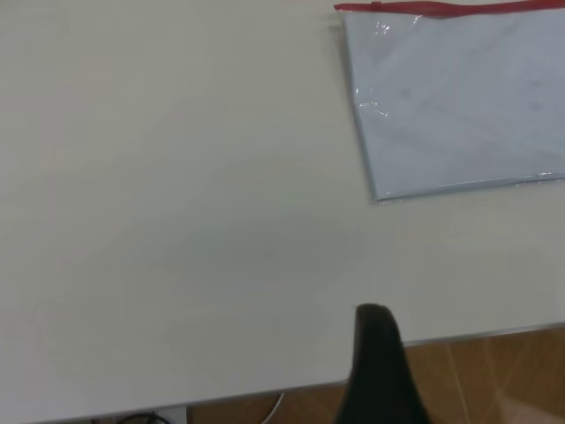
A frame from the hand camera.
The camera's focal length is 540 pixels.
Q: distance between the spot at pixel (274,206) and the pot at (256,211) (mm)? Pot not visible.
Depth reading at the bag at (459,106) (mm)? About 560 mm.
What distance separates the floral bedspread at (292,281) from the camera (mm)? No floral bedspread in this image.
